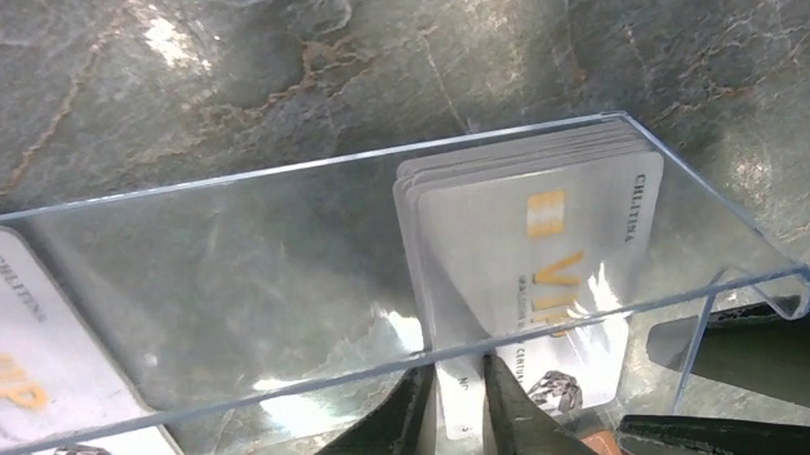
### how much left or right till im lined up with the thin whitish credit card at x=18, y=382
(in centimetres)
left 10.9

### I want to know how far the thin whitish credit card at x=18, y=382 is from the camera. (in centimetres) Leave out the unit.
13.7

